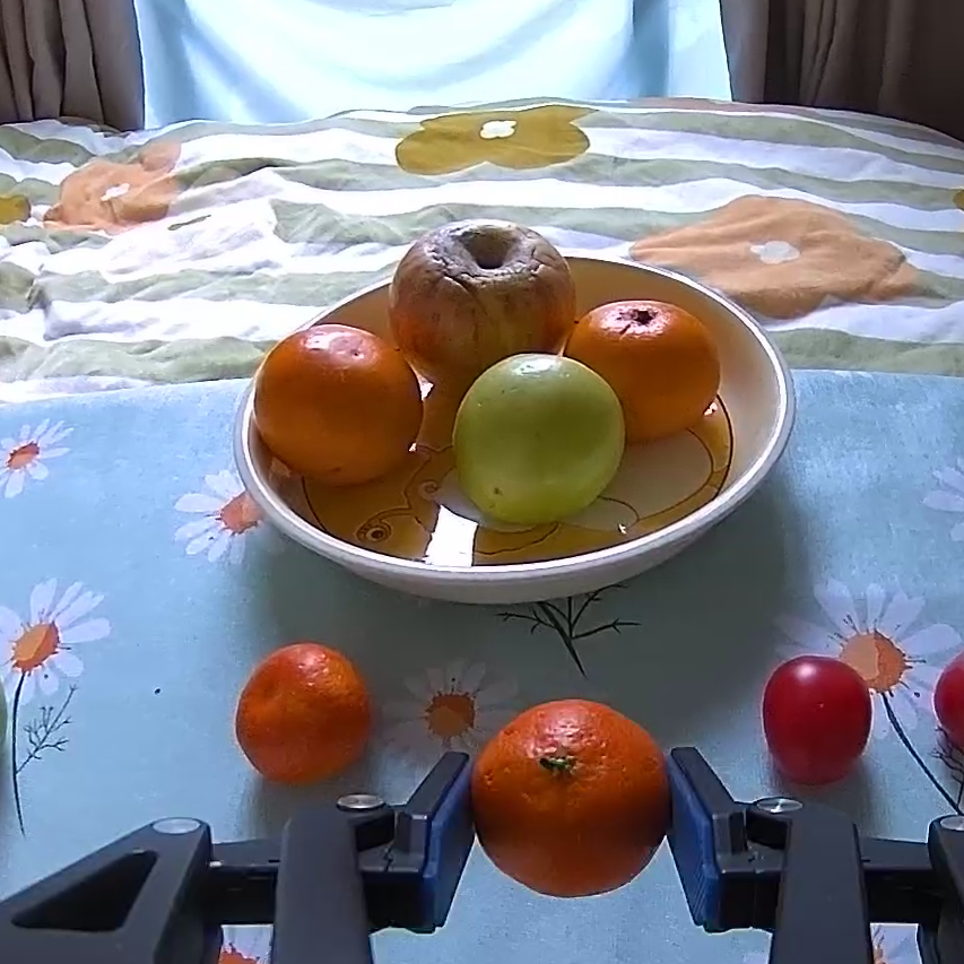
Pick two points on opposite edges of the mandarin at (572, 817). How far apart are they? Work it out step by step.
Physical size ≈ 3.3 cm
Edge pixels: (560, 701), (581, 898)
Size in the image = sqrt((581 - 560)^2 + (898 - 701)^2) = 198 px
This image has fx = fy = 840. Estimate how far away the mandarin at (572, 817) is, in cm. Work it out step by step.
Distance = focal length * physical size / size in the image = 840 * 3.3 / 198 = 14.0 cm
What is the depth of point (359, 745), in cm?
21.7
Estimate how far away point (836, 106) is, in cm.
125.6
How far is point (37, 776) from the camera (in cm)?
22.3
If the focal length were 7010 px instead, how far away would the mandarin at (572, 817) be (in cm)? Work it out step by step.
Distance = focal length * physical size / size in the image = 7010 * 3.3 / 198 = 116.8 cm
